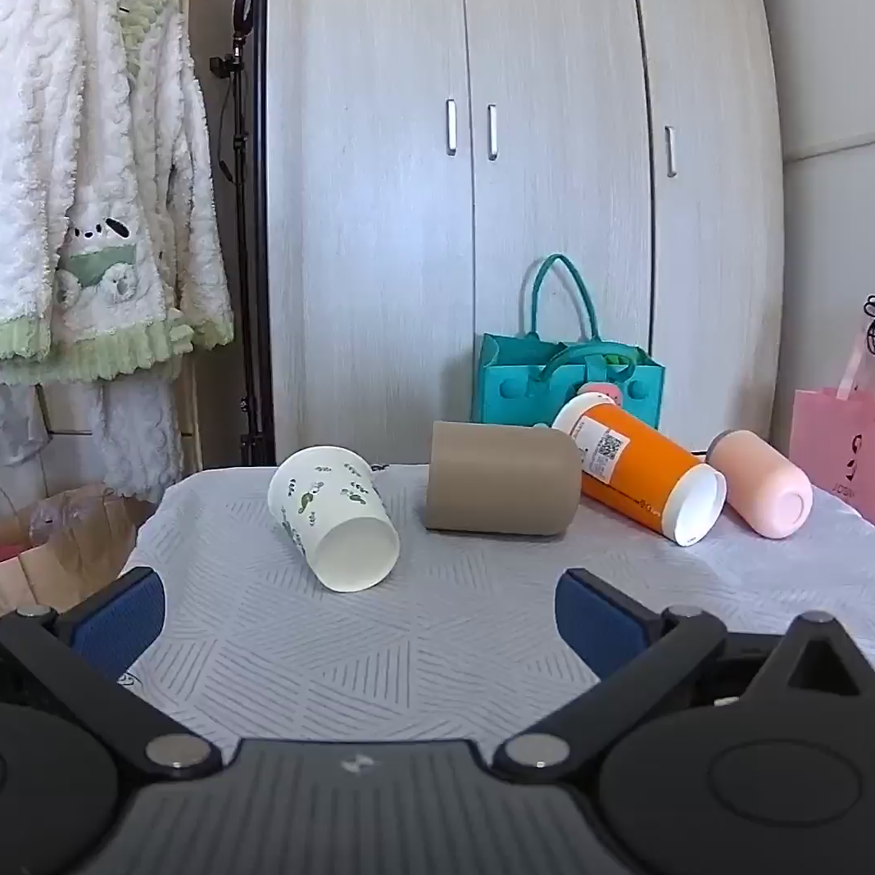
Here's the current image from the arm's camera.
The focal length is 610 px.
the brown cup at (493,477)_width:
2.8 inches.
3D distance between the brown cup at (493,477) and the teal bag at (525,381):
19.7 inches.
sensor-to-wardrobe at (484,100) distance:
36.4 inches.
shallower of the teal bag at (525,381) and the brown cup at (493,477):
The brown cup.
